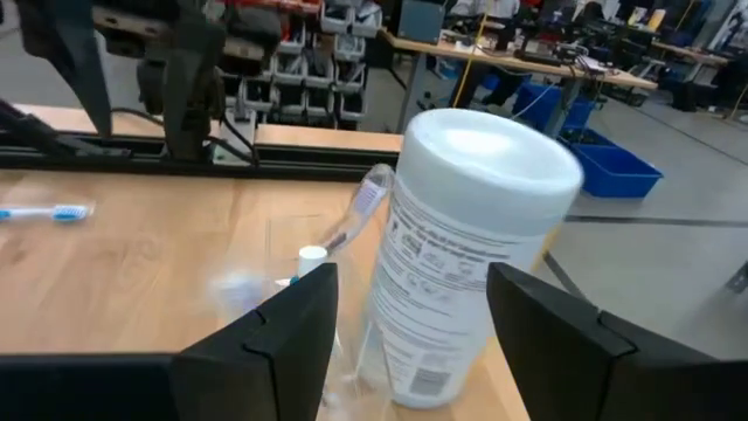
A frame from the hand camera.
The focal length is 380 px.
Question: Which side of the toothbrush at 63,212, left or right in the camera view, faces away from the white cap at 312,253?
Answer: left

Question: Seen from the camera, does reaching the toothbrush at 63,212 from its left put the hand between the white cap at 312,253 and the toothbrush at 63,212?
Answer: no

